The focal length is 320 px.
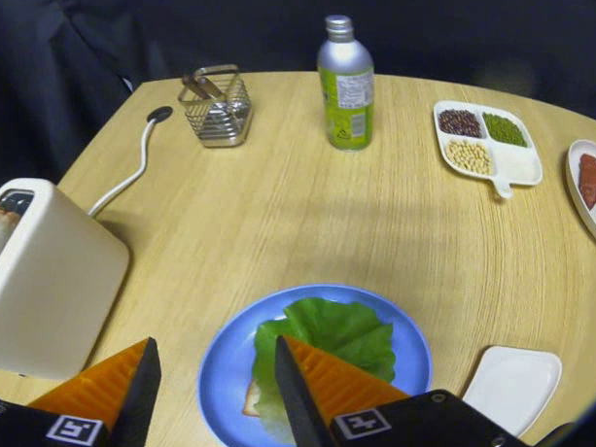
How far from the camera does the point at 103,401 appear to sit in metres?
0.074

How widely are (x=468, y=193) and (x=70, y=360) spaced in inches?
19.89

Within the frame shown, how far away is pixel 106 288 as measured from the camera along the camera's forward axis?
30.2cm

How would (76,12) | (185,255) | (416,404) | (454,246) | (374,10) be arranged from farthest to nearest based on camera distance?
(76,12) → (374,10) → (185,255) → (454,246) → (416,404)

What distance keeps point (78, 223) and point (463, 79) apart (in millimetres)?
712

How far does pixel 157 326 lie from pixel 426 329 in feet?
0.931

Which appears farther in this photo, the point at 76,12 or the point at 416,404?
the point at 76,12

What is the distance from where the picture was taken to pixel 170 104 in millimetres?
552

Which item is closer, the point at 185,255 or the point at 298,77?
the point at 185,255

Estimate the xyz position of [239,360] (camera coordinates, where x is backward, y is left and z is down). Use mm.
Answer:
(-274, 48, 149)

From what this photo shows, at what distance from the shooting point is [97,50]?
0.644 metres

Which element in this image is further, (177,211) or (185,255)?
(177,211)

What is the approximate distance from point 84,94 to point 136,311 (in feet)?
2.583

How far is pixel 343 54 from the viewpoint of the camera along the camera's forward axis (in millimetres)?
292

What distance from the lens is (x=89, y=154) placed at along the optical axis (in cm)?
50.4

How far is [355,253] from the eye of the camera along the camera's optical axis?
0.339m

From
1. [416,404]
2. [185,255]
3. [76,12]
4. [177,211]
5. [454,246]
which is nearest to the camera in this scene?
[416,404]

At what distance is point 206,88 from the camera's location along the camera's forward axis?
1.082 ft

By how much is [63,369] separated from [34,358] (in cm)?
5.0

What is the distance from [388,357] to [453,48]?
59.9 cm

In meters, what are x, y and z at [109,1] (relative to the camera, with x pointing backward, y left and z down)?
(-0.536, 0.447, -0.692)

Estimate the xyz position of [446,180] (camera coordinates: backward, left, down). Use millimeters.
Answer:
(-373, -192, -59)

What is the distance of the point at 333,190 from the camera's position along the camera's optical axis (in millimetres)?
387
